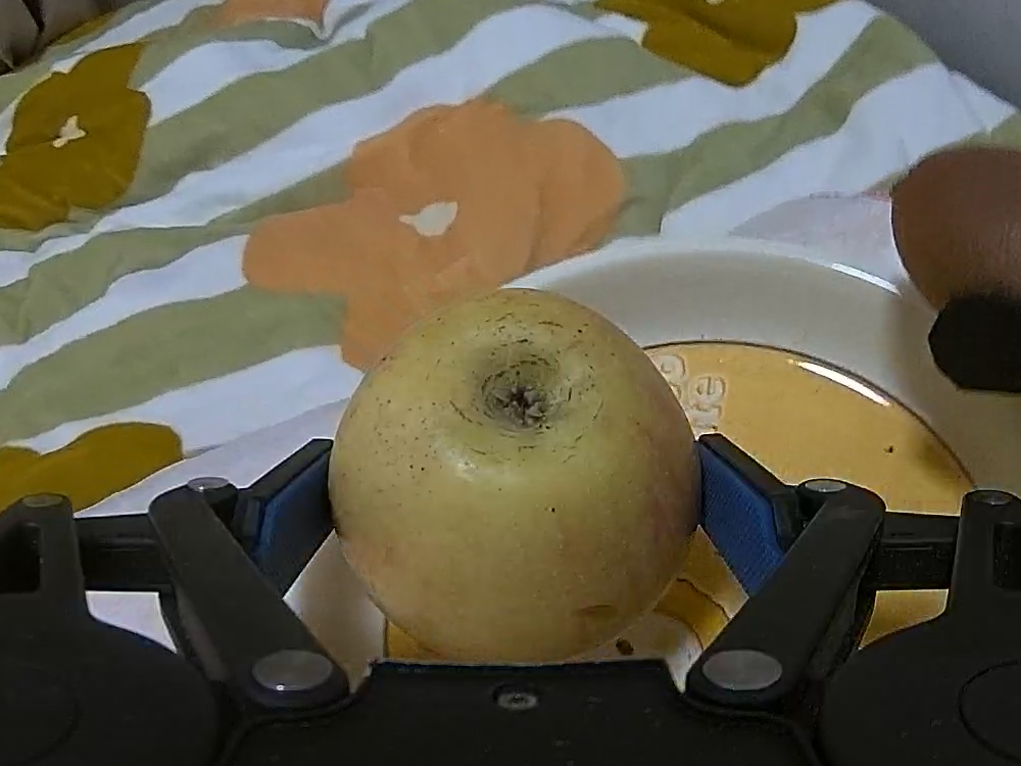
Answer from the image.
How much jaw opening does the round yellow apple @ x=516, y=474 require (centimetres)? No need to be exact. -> 6 cm
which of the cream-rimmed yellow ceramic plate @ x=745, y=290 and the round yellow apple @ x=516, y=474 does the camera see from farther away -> the cream-rimmed yellow ceramic plate
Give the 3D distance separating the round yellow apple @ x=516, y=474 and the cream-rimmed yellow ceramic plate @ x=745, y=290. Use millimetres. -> 125 mm
